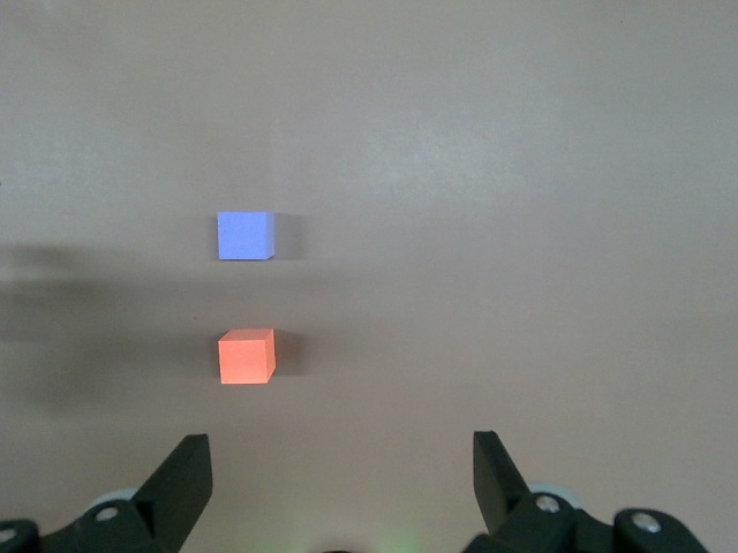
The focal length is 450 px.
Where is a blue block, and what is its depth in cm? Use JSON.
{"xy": [245, 230], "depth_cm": 56.8}
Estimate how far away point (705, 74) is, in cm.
60.2
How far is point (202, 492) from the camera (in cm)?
14.9
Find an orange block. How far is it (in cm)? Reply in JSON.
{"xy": [247, 350], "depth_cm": 58.6}
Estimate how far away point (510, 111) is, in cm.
60.6
